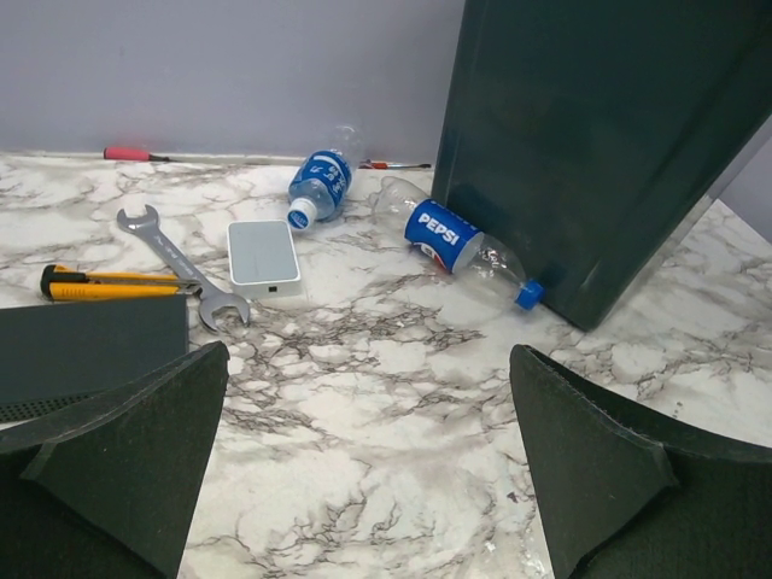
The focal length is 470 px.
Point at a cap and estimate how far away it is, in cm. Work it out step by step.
Pixel: (532, 292)
Edges: (523, 308), (537, 283)
Size in the image = √((537 − 523)² + (308 − 283)²) = 29 px
Actual size ≈ 3.1 cm
Distance from the camera = focal length × actual size / size in the image = 470 × 3.1 / 29 = 50.2 cm
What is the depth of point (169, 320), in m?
0.42
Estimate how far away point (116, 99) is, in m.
0.60
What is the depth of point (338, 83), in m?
0.64
